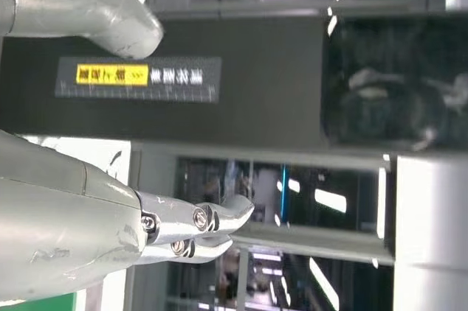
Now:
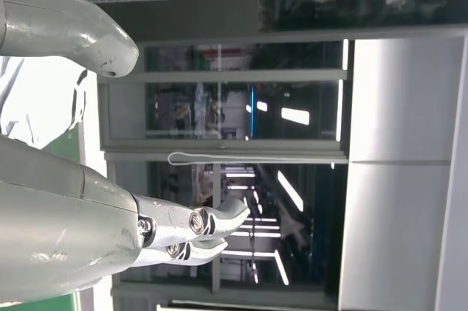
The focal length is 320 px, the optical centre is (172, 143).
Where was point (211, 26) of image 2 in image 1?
[263, 133]
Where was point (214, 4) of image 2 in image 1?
[268, 111]
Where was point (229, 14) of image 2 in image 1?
[285, 123]
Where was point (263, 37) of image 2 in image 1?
[323, 152]
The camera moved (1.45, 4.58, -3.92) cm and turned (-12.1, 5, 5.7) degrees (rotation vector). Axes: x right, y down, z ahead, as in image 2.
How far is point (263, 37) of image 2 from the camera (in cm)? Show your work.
Match in image 1: (323, 152)
Lens distortion: small
Without the rotation = (323, 152) rotated by (12.1, -5, -5.7) degrees = (290, 71)
Parallax in y = 71 - 37 = 34 px
Pixels from centre = 71 - 143 = -72 px
Depth = (focal length * move down - pixels from centre * move ahead) / parallax = (320 * 4.58 - (-72) * (-3.92)) / 34 = (1465.6 - 282.24) / 34 = 1183.36 / 34 = 34.8 cm
